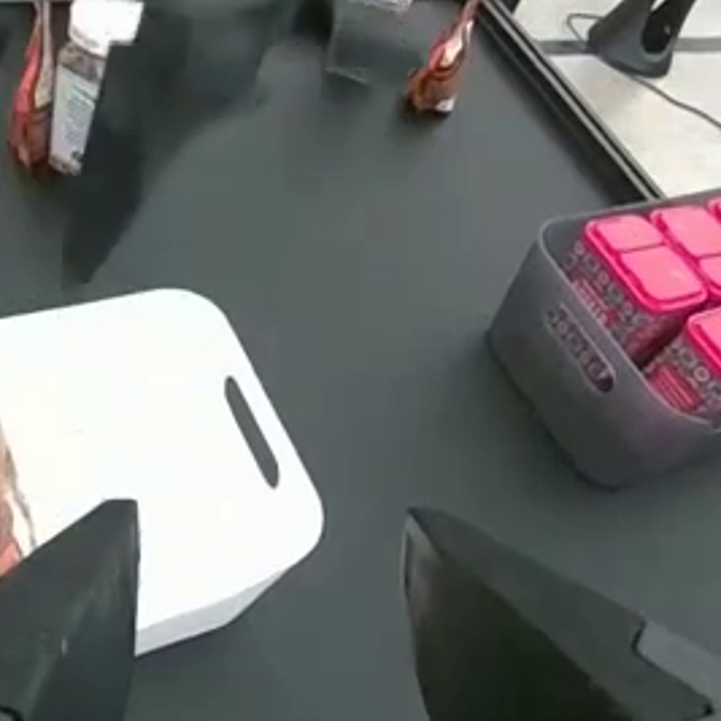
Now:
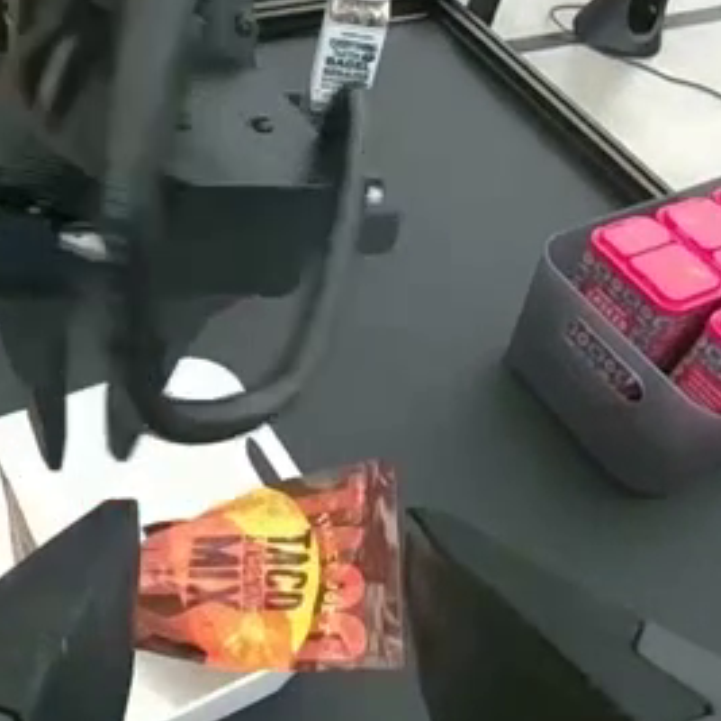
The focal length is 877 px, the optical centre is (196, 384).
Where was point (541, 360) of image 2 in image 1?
[519, 344]
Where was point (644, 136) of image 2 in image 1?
[643, 153]
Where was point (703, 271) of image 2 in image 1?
[687, 276]
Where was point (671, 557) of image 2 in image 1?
[617, 547]
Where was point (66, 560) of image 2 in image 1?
on the gripper
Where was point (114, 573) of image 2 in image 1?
on the gripper
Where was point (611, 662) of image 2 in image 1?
on the gripper
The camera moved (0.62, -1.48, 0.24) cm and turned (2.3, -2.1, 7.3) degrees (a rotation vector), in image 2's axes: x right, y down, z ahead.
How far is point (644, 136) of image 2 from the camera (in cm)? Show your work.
In image 1: (643, 153)
Lens distortion: small
Corrected for the turn = (643, 153) rotated by (-2.3, 2.1, -7.3) degrees = (648, 129)
Shift in y = 129 - 136 = -7 px, too small to triangulate
Depth by eye ≈ 223.6 cm
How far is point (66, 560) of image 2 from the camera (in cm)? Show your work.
In image 1: it moves with the camera, so can't triangulate
Depth by eye ≈ 8.5 cm
